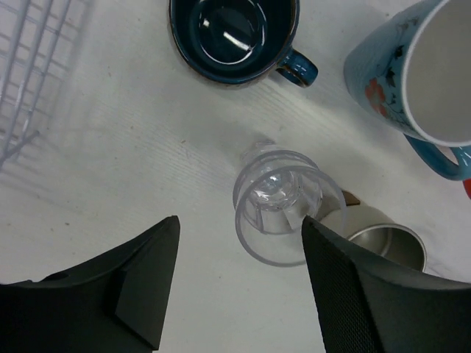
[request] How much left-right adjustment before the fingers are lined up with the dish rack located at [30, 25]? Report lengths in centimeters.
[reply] The left-right offset of the dish rack located at [30, 25] with respect to the end effector is 15.1 centimeters left.
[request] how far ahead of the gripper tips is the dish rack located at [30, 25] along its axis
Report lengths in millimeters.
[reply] Measured along the approach axis, the fingertips are short of the dish rack located at [30, 25] by 137 millimeters.
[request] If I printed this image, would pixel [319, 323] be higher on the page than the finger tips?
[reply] Nope.
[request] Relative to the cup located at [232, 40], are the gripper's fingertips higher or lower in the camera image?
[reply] The gripper's fingertips are lower in the camera image.
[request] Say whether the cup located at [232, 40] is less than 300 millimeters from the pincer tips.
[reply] yep
